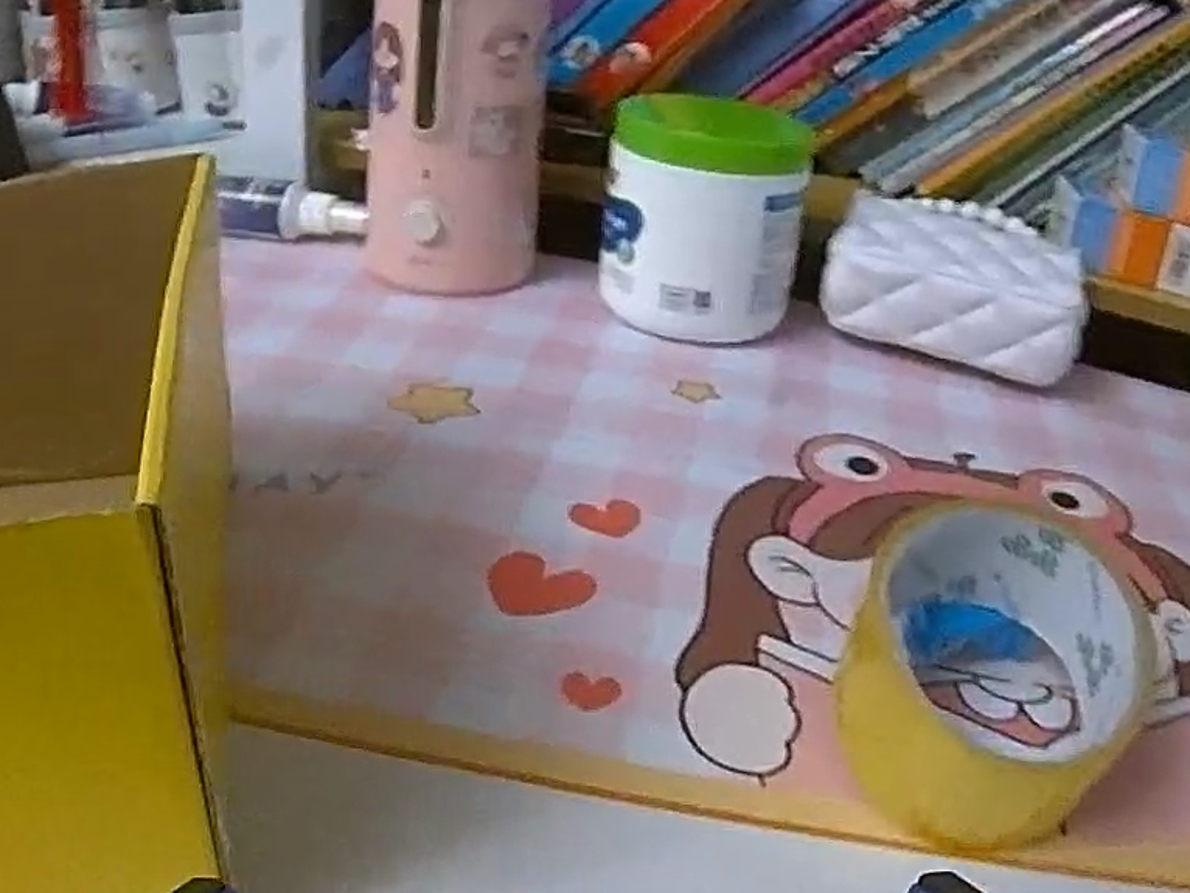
Question: A crop window is centered on the white quilted purse. To re-center it on the pink dispenser, which way should it slide, right or left?
Answer: Left.

Question: Suppose the white quilted purse gets towed away from the green-lidded white jar. Which side of the white quilted purse is at the front, right or left?
Answer: Right.

Question: If I tell someone standing where the camera is to look right of the pink dispenser to find the green-lidded white jar, is that correct advice?
Answer: Yes.

